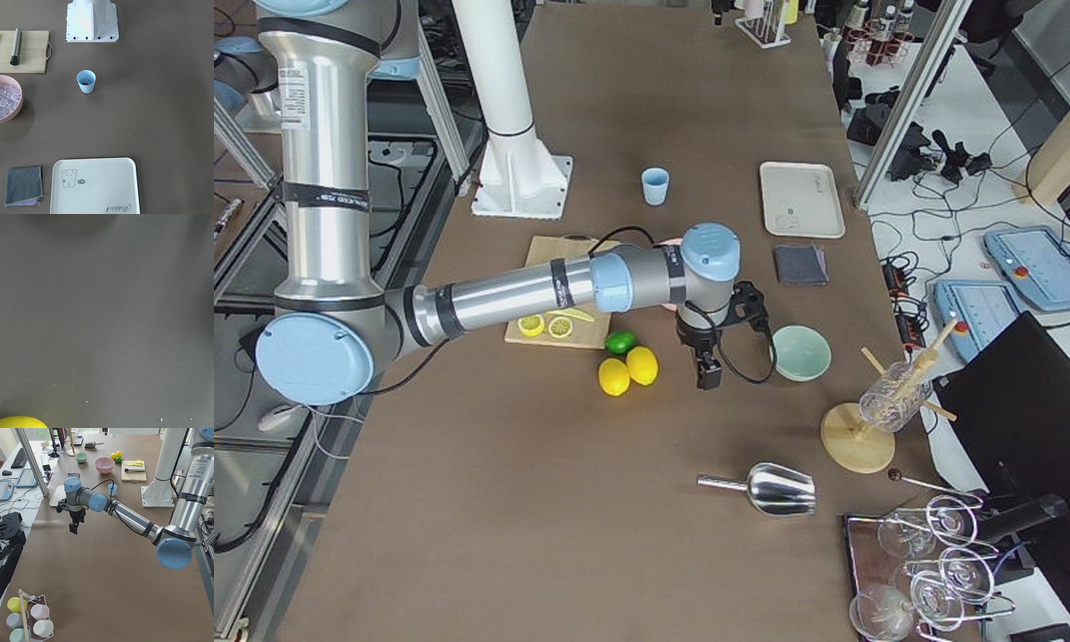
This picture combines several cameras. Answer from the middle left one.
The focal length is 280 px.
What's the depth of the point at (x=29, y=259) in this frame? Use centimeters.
About 36.9 cm
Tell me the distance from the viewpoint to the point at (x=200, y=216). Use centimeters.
About 36.4 cm
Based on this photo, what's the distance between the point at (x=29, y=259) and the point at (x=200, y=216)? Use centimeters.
About 22.7 cm
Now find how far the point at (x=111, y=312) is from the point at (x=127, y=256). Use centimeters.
About 7.5 cm
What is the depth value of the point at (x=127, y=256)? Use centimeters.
About 36.6 cm
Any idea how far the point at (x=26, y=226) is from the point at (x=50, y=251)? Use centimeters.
About 4.5 cm
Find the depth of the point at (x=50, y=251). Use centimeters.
About 36.9 cm
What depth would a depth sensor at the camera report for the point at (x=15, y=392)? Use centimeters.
About 36.8 cm
